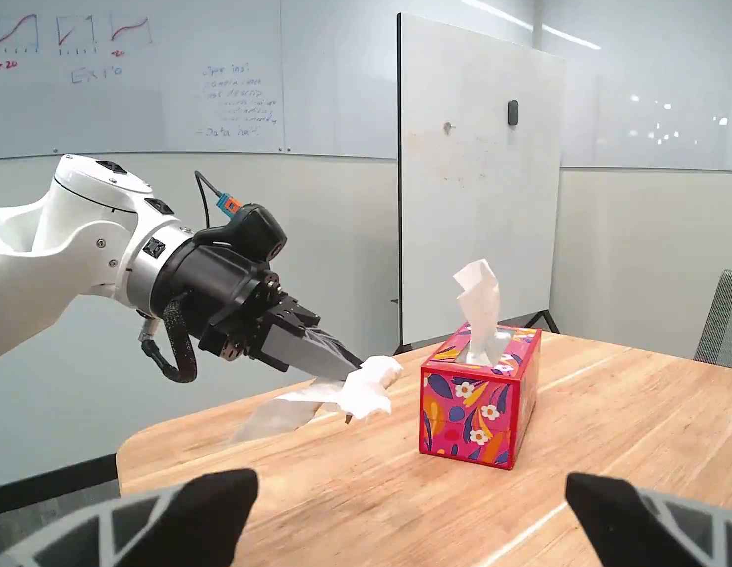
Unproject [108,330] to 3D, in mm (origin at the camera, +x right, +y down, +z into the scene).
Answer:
(-968, 161, 1793)

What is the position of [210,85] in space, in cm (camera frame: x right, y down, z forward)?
(-58.4, -74.6, 185.5)

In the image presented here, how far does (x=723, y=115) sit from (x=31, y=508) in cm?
355.4

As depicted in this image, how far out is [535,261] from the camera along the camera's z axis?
2.85m

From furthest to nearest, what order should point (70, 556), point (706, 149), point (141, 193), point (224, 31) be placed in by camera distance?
1. point (706, 149)
2. point (224, 31)
3. point (141, 193)
4. point (70, 556)

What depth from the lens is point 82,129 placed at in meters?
1.62

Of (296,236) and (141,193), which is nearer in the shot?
(141,193)

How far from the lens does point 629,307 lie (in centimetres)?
270.6

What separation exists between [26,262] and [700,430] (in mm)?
808

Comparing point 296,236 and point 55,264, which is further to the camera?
point 296,236

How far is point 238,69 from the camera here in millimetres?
1911

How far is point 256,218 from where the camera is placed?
373 mm

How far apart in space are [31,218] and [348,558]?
40.4cm

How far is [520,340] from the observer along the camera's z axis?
0.66 metres

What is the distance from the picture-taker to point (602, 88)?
2702 millimetres

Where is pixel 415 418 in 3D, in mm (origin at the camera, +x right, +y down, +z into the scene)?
(70, 195, 696)

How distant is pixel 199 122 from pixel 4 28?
72.3 centimetres

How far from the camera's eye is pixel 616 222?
2725mm

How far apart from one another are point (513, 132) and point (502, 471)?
2318mm

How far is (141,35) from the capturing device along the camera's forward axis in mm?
1683

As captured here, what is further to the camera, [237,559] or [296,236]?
[296,236]

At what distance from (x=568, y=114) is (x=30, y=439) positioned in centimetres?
318.8

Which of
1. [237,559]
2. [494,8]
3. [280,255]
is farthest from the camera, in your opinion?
[494,8]
